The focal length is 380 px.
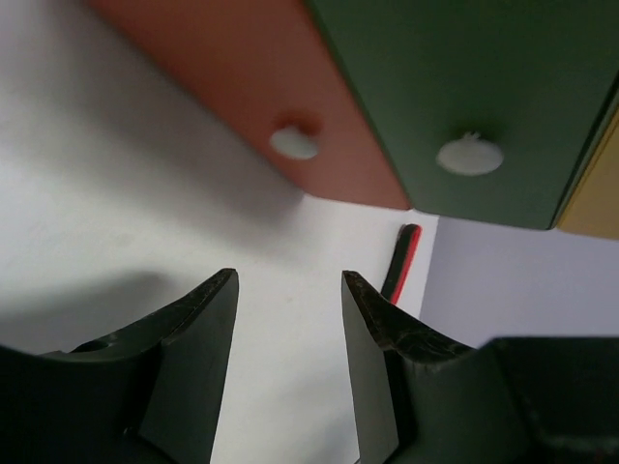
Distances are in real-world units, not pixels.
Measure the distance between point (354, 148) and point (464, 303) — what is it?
71.1 centimetres

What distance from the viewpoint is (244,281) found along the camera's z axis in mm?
222

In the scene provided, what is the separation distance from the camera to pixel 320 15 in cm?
9.8

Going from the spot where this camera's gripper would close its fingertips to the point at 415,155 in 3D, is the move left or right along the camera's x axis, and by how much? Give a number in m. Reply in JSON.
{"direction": "right", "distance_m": 0.053}

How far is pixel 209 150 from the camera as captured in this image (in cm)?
18.0

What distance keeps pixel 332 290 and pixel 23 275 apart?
0.830 feet

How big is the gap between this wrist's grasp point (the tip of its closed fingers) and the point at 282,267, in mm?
110

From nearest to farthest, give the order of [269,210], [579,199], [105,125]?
[105,125]
[579,199]
[269,210]

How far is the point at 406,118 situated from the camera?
133 mm

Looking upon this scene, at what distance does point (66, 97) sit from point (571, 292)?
836 mm

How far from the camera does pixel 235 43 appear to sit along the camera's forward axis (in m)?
0.118

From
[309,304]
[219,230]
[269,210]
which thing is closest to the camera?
[219,230]

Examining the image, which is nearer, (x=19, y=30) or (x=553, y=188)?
(x=19, y=30)

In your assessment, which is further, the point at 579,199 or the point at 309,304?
the point at 309,304

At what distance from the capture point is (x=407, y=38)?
97 mm

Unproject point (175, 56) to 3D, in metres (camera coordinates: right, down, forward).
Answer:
(-0.045, -0.064, 0.135)

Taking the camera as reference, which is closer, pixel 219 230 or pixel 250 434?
pixel 219 230

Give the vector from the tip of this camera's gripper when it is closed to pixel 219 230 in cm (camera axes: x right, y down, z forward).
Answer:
(-3.8, -1.9, 4.6)

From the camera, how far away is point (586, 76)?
9.5 centimetres

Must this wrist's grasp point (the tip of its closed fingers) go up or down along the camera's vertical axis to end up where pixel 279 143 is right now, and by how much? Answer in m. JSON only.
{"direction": "up", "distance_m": 0.058}

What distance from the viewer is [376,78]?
11.6cm

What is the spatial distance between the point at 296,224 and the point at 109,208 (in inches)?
5.56

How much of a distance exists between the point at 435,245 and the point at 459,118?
74.8 cm

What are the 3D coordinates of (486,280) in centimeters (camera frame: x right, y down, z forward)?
(37.5, 9.2, 77.1)

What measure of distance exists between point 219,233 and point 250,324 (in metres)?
0.070

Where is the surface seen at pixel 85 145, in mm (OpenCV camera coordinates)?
(-74, -31, 129)

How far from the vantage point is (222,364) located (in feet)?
0.408
